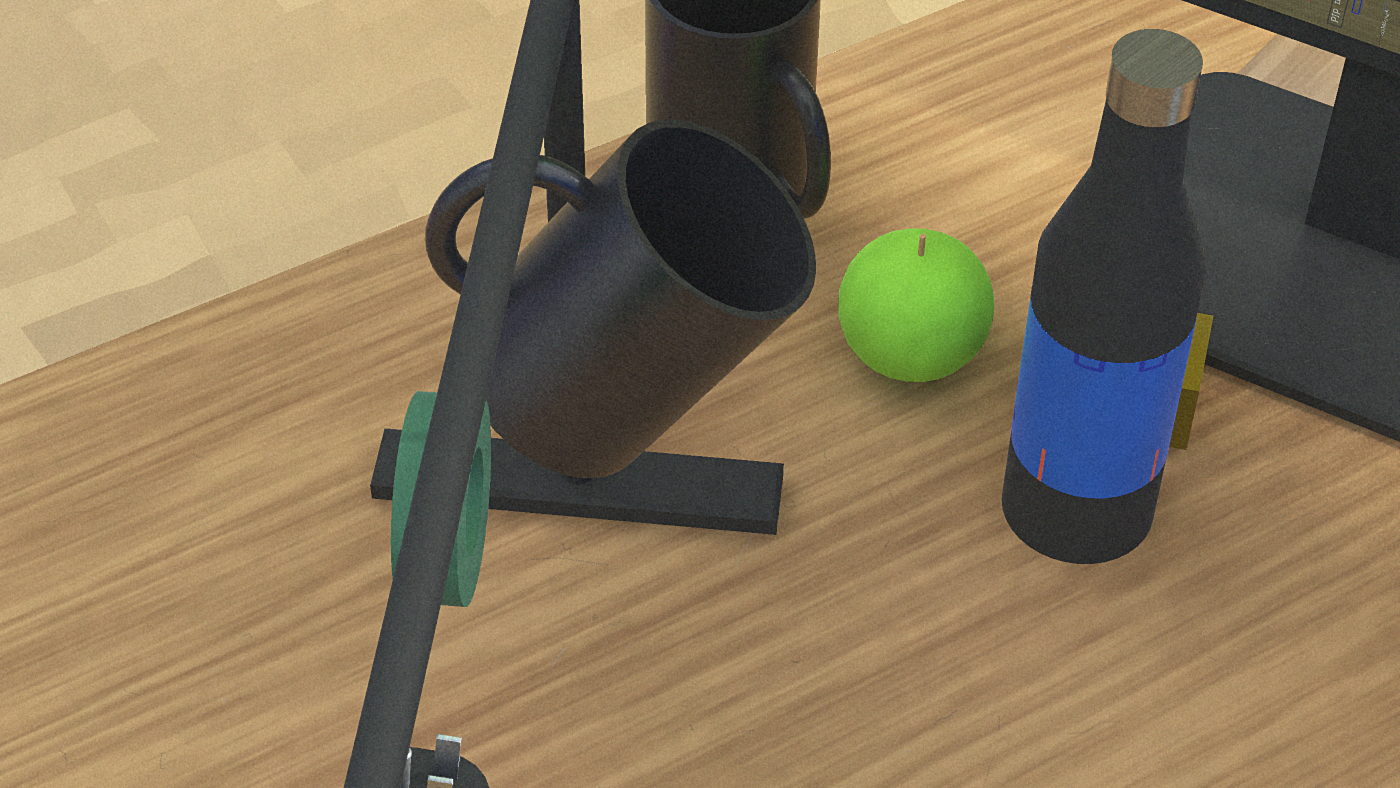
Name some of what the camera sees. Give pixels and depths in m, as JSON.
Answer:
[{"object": "mug", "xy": [620, 305], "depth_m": 0.818}]

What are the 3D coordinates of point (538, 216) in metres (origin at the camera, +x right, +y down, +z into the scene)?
(-0.070, -0.077, 1.151)

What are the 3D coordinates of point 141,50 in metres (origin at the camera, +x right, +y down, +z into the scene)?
(-0.514, -0.316, 2.432)

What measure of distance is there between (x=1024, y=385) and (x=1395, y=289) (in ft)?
0.713

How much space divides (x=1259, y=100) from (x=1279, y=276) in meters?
0.111

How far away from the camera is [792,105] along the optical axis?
1.099 metres

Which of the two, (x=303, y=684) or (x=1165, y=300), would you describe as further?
(x=303, y=684)

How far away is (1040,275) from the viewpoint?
93.9 centimetres

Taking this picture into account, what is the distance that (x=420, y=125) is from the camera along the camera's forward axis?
236.7 cm

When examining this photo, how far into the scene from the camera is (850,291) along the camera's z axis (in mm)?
1062

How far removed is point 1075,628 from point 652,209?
250 millimetres

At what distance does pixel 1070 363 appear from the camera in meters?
0.947

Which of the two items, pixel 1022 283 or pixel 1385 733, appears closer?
pixel 1385 733

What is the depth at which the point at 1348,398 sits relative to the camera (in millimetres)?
1068

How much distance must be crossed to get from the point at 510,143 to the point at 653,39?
0.305m

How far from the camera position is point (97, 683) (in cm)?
98.3

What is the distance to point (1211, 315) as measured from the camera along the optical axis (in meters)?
1.065

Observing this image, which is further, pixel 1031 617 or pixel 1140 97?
pixel 1031 617
